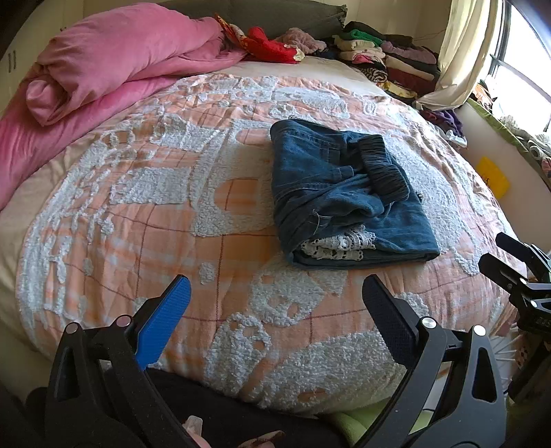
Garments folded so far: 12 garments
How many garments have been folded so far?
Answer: So far, 12 garments have been folded.
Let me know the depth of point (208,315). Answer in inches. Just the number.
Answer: 6.1
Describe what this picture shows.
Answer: Black and blue robotic grippers reach in over a bed with dark blue denim clothing on a patterned cover, with a pink comforter and stacks of folded clothes further back.
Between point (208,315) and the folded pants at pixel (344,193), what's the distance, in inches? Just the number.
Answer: 5.9
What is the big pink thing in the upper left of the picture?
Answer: A bunched-up comforter
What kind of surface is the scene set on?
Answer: It is set on a bed with a patterned cover.
